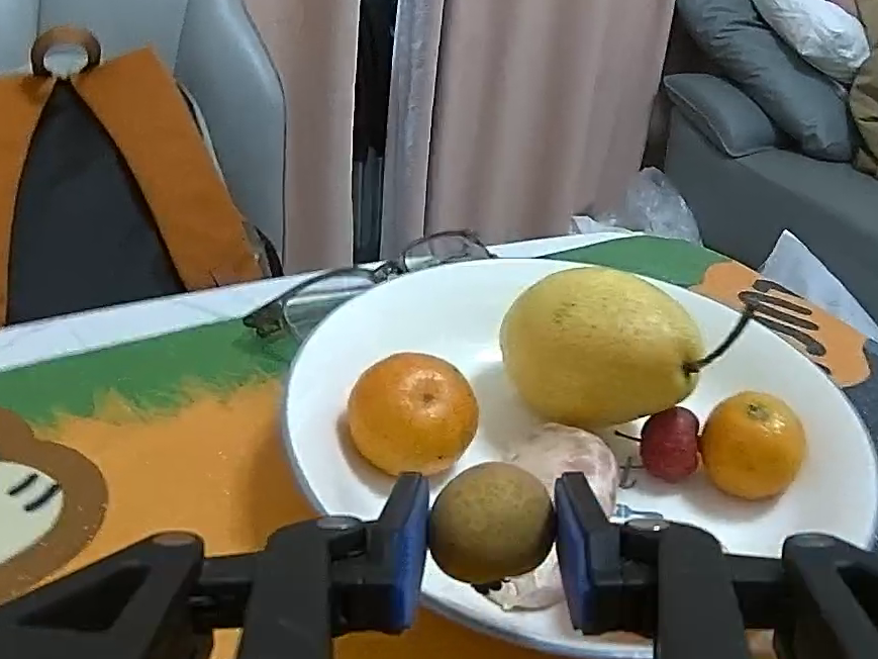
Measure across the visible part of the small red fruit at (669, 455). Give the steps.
True size ~ 2.6 cm
Edge pixels: (669, 409), (669, 482)
Size in the image = 482 - 409 = 73 px
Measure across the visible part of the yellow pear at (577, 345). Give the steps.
True size ~ 7.4 cm
Edge pixels: (499, 330), (696, 369)
Size in the image = sqrt((696 - 499)**2 + (369 - 330)**2) = 201 px
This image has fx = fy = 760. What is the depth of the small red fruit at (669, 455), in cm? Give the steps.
Distance = focal length * true size / size in the image = 760 * 2.6 / 73 = 27.1 cm
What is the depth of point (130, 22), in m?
0.597
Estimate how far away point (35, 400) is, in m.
0.267
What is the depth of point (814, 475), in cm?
24.7
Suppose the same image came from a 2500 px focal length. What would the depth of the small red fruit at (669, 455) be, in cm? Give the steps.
Distance = focal length * true size / size in the image = 2500 * 2.6 / 73 = 89.0 cm
